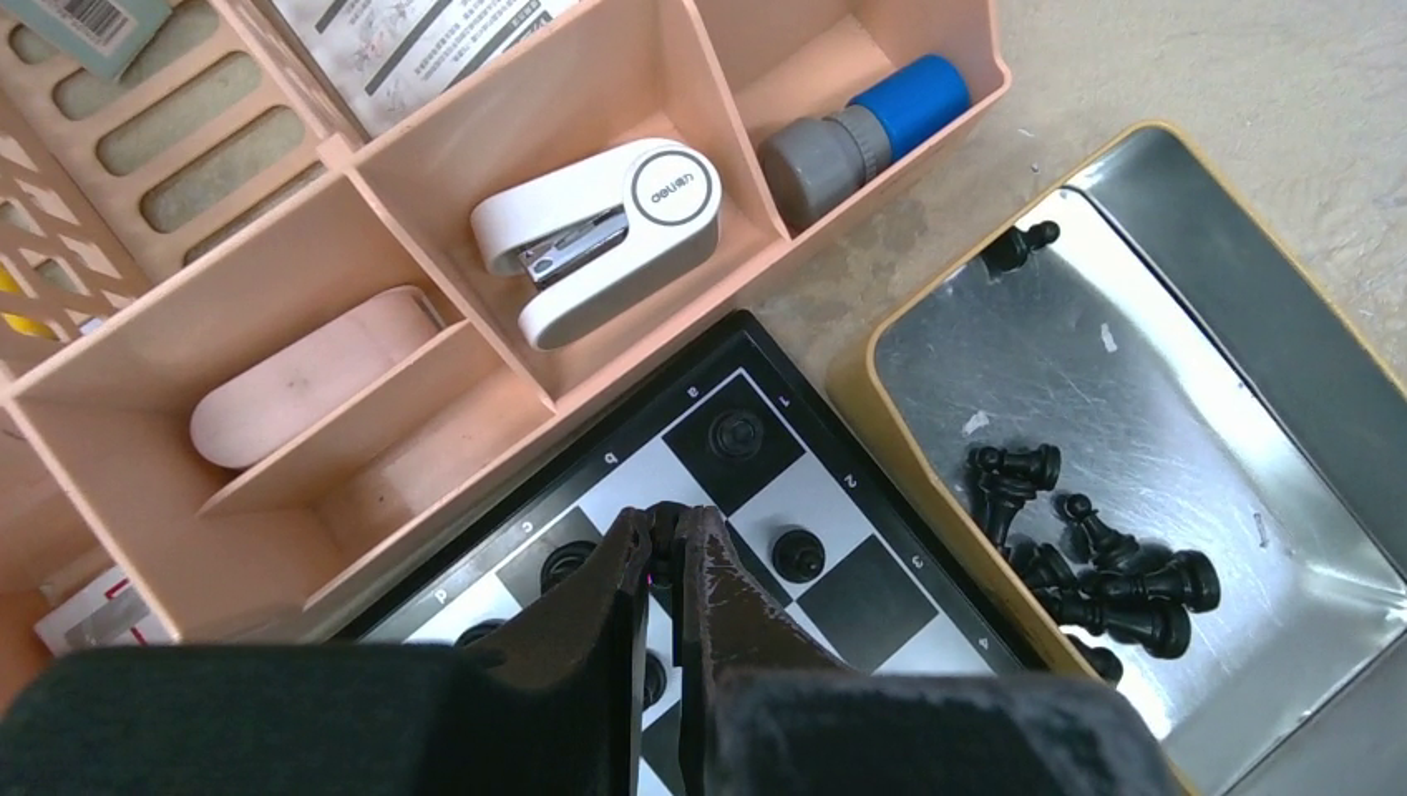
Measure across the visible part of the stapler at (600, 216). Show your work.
Actual span ≈ 3.9 cm
Opposite edges: (579, 162), (635, 303)
Span in the image = √((635 - 579)² + (303 - 162)²) = 152 px
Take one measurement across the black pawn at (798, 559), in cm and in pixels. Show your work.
Actual span ≈ 1.6 cm
Opposite edges: (798, 528), (798, 582)
Span in the image = 582 - 528 = 54 px
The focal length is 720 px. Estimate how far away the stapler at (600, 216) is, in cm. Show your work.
Depth = focal length · actual span / span in the image = 720 · 3.9 / 152 = 18.5 cm
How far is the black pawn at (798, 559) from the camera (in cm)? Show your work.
Depth = focal length · actual span / span in the image = 720 · 1.6 / 54 = 21.3 cm
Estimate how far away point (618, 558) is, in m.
0.111
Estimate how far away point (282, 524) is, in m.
0.191
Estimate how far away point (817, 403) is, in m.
0.219
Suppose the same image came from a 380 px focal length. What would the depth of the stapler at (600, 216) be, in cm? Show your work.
Depth = focal length · actual span / span in the image = 380 · 3.9 / 152 = 9.8 cm
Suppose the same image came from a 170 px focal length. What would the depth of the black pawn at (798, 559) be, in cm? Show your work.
Depth = focal length · actual span / span in the image = 170 · 1.6 / 54 = 5.0 cm
